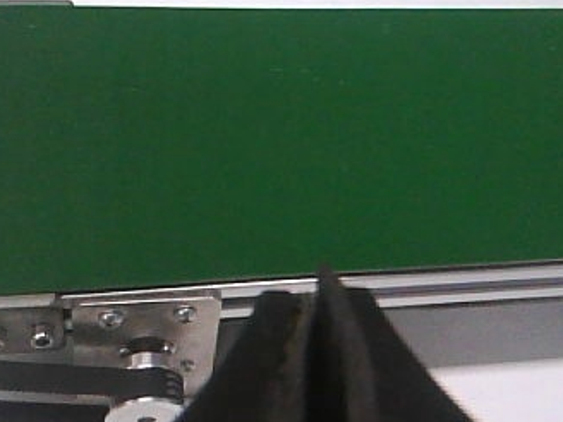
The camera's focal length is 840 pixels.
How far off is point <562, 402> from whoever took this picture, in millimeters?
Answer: approx. 351 mm
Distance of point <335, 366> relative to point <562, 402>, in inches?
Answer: approx. 10.7 in
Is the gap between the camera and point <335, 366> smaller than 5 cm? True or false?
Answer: false
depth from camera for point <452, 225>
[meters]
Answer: approx. 0.315 m
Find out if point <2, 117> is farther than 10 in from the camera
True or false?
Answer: true
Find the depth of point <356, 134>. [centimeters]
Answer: approx. 34.1 cm
